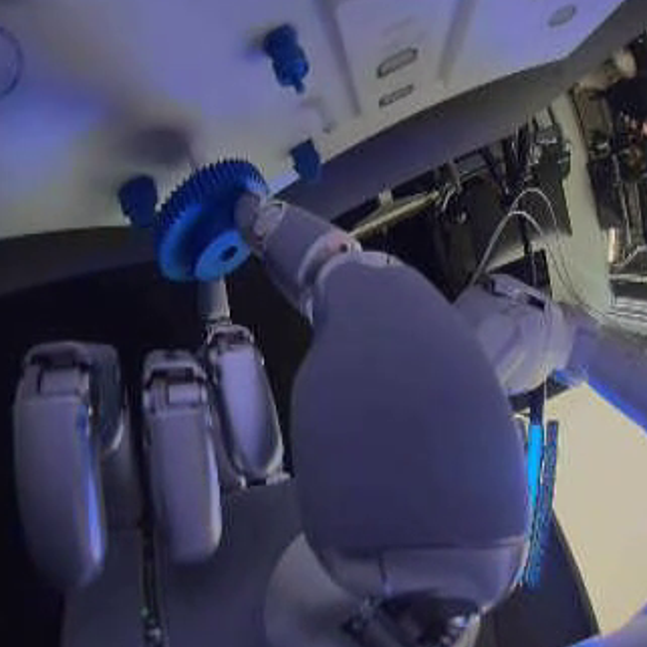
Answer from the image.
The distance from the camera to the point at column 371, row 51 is 4 in.
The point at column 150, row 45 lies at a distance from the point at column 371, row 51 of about 4 in.
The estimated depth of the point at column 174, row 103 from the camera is 3 in.
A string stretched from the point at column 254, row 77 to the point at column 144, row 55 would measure 2 in.
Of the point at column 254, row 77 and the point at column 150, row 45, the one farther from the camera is the point at column 254, row 77.
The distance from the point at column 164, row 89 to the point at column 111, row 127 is 1 in.
